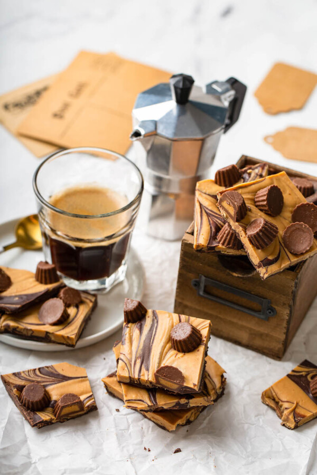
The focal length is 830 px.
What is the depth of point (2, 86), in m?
0.877
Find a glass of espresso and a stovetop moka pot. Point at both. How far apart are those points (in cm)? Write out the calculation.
Glass of espresso: pixel (88, 215), depth: about 64.2 cm
Stovetop moka pot: pixel (180, 143), depth: about 65.2 cm
Difference across the image: about 9.1 cm
Depth difference = 65.2 - 64.2 = 1.0 cm
Distance = sqrt(difference across the image^2 + depth difference^2) = sqrt(9.1^2 + 1.0^2) = 9.2 cm
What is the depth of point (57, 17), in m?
0.995
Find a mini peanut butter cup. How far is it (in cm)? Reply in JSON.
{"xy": [298, 238], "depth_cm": 56.2}
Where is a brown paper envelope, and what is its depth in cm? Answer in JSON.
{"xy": [91, 103], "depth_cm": 85.4}
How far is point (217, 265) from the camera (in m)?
0.602
